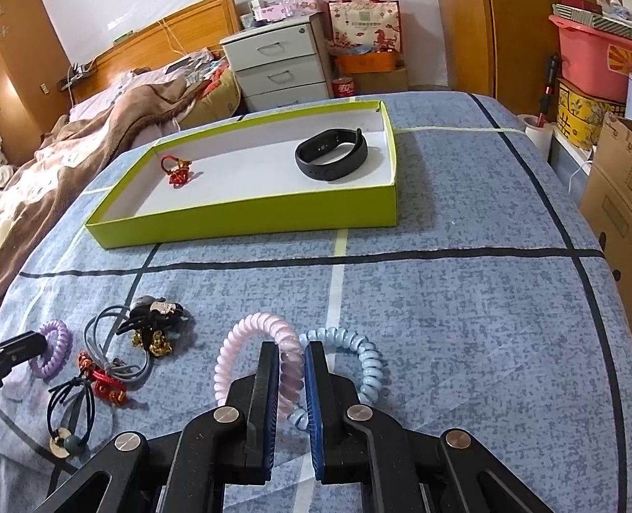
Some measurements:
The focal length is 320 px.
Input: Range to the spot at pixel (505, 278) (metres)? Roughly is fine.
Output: 0.16 m
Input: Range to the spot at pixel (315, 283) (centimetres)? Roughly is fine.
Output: 18 cm
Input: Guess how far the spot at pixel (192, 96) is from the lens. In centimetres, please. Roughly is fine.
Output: 108 cm
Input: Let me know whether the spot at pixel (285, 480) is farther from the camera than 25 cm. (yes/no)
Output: no
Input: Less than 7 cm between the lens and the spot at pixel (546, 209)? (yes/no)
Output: no
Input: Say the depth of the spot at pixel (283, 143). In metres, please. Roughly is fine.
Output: 0.32 m
